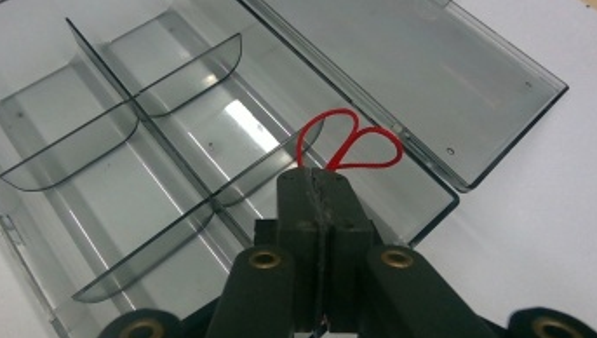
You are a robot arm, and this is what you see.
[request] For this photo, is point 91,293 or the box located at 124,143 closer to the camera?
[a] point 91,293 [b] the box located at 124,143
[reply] [a]
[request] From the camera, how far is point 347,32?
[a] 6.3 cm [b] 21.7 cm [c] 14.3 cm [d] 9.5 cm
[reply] [b]
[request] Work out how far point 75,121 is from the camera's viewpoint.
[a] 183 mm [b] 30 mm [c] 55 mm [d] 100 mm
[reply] [a]
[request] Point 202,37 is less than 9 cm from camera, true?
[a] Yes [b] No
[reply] [b]
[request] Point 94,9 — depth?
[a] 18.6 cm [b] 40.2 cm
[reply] [a]
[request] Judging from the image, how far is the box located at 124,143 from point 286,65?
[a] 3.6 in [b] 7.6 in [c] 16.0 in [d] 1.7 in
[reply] [a]
